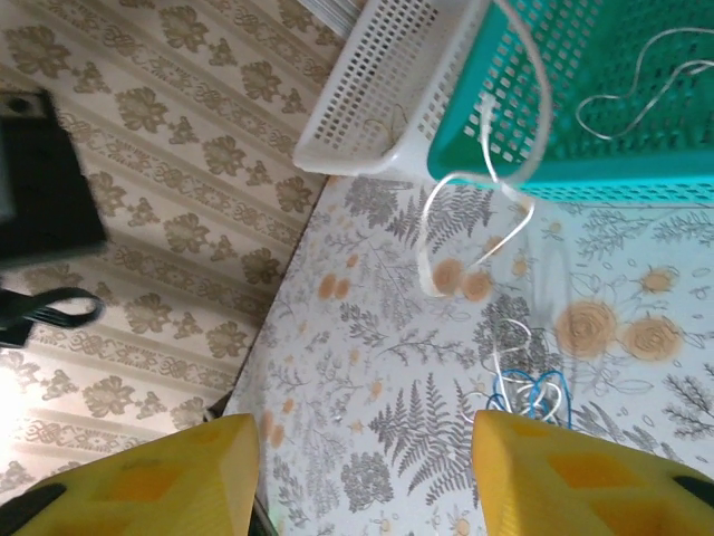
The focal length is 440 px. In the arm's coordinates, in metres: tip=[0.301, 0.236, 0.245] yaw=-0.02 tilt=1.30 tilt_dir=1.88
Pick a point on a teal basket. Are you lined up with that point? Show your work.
Teal basket: pixel (591, 41)
Spot straight below the gripper: right of the image
Offset right in the image ≈ 0.086 m (as if seen from straight overhead; perspective puts the point's pixel left of the landing spot)
Offset up in the image ≈ 0.359 m
Image right, in the arm's axes = (cos(yaw), sin(yaw)) = (cos(-0.02), sin(-0.02)) = (1.000, -0.020)
Image up, in the arm's axes = (-sin(yaw), cos(yaw)) = (0.020, 1.000)
Move = offset right * image right + offset up * image up = 0.086 * (1.000, -0.020) + 0.359 * (0.020, 1.000) = (0.093, 0.357) m
Target = tip + move = (0.301, 0.236) + (0.093, 0.357) = (0.394, 0.593) m
Distance to move = sqrt(0.093^2 + 0.357^2) = 0.369 m
Lined up (within 0.02 m)? 0.369 >= 0.02, so no
